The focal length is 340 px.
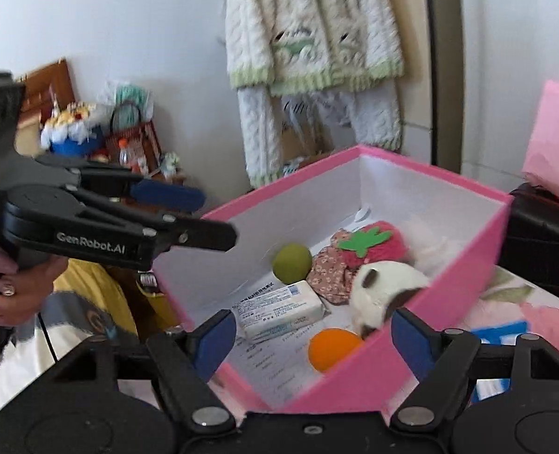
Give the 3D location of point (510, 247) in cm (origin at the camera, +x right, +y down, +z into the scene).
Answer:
(55.0, 4.6, 69.8)

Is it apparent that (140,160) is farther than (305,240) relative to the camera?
Yes

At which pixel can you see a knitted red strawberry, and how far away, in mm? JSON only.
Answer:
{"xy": [377, 241], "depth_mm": 310}

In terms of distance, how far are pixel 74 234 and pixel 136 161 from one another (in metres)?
1.106

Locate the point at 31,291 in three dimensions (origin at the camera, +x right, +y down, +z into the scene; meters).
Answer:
(-0.162, 0.040, 0.179)

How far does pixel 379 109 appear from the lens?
1.149m

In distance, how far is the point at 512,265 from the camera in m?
0.709

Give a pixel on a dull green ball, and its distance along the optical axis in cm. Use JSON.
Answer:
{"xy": [292, 262], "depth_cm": 37.1}

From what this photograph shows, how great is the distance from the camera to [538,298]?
29.2 centimetres

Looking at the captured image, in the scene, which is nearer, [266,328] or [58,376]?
[58,376]

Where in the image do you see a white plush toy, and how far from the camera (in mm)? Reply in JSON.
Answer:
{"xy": [382, 285], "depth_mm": 260}

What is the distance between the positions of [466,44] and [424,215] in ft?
2.349

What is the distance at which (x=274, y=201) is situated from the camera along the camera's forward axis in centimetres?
36.8

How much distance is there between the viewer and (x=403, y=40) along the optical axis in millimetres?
1010

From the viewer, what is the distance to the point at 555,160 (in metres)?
0.592

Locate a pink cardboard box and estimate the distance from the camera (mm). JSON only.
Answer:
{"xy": [370, 375], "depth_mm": 197}

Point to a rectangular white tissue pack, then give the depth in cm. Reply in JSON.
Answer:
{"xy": [279, 311], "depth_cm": 32.3}

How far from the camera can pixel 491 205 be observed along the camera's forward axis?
0.955 ft

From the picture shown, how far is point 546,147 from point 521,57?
260 millimetres

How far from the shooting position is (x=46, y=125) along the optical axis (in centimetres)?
99.4

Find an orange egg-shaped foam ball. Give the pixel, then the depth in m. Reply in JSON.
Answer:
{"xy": [335, 348], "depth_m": 0.269}

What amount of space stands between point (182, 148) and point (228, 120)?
248mm

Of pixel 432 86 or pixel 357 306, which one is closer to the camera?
pixel 357 306
